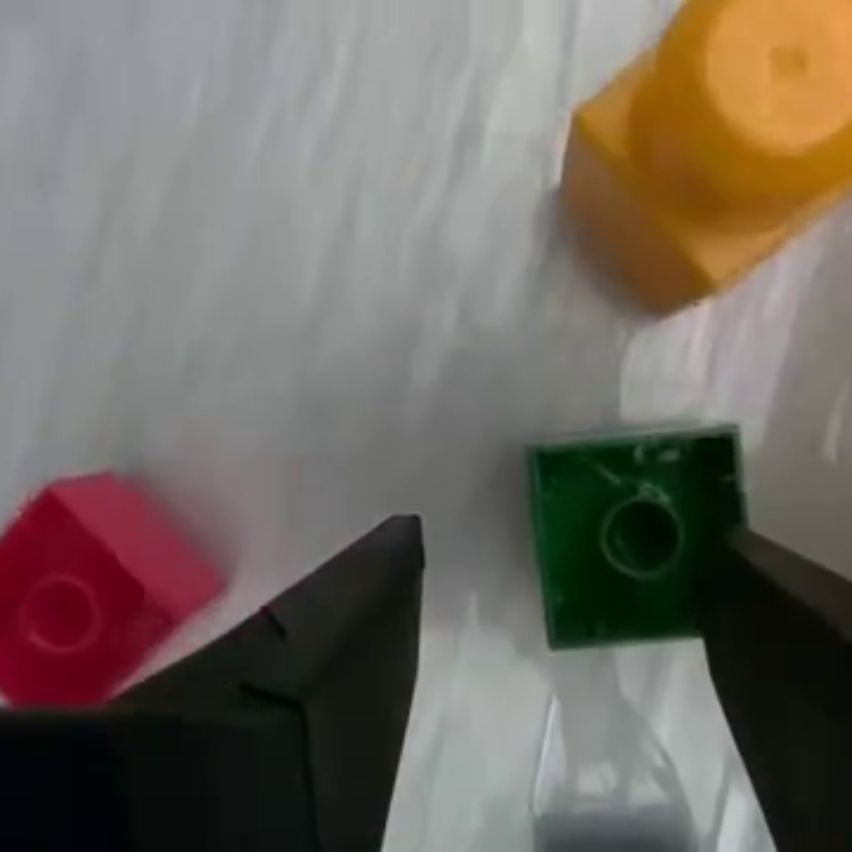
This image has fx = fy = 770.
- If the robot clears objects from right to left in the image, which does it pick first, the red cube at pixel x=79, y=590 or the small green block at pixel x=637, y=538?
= the small green block
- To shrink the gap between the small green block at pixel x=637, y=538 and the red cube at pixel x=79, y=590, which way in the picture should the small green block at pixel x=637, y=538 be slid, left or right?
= left
